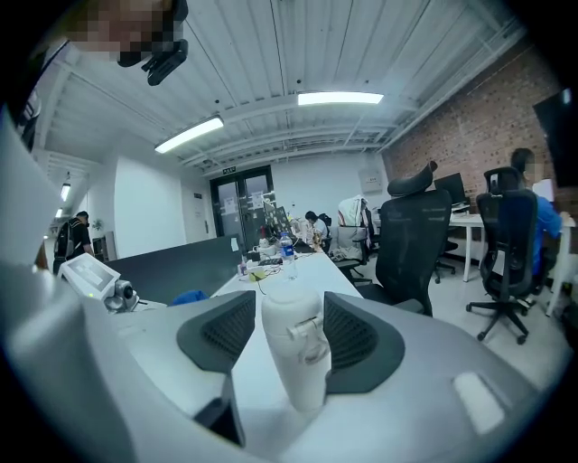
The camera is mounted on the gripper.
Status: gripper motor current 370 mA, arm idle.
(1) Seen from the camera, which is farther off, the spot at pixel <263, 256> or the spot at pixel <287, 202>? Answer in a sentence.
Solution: I think the spot at pixel <287, 202>.
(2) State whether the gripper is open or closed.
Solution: The gripper is partly closed, with its jaws on either side of a white object.
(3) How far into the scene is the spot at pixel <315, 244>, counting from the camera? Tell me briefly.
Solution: Estimated at 3.6 feet.
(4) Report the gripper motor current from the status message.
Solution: 370 mA
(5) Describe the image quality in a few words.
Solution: Wide-angle fisheye view, dark corners, slightly soft
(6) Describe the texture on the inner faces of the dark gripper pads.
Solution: Fine parallel ridges
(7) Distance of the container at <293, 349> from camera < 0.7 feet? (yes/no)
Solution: Yes.
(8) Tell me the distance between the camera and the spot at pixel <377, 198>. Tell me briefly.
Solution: 10.0 feet.
